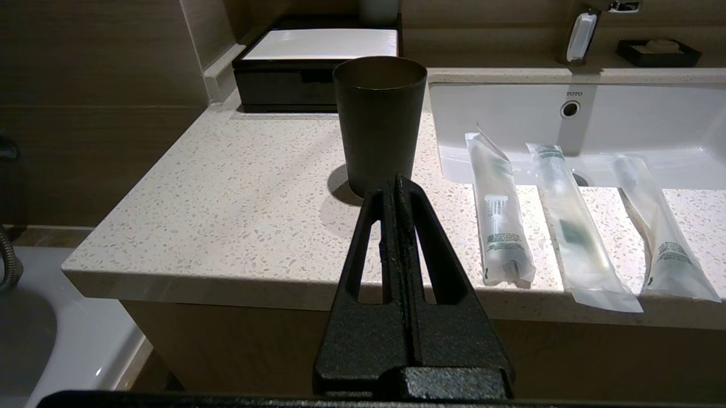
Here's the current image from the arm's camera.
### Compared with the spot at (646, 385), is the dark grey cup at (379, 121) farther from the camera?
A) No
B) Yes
A

